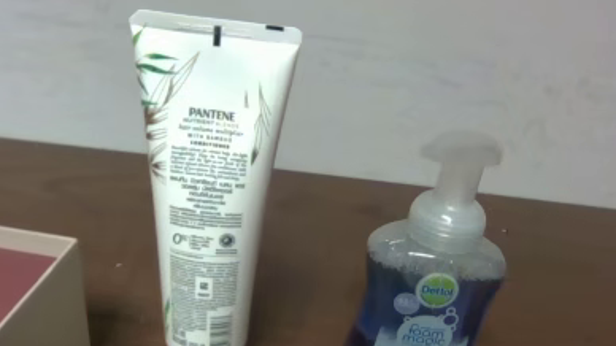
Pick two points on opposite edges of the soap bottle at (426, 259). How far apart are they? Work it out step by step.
Real span ≈ 7.5 cm
Edges: (368, 246), (502, 276)
Apparent span = √((502 - 368)² + (276 - 246)²) = 137 px
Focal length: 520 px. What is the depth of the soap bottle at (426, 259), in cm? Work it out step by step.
Distance = focal length · real span / apparent span = 520 · 7.5 / 137 = 28.5 cm
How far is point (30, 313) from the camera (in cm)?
23.9
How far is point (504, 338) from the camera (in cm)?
39.3
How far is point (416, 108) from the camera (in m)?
0.56
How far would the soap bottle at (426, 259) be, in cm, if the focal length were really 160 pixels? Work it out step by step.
Distance = focal length · real span / apparent span = 160 · 7.5 / 137 = 8.8 cm
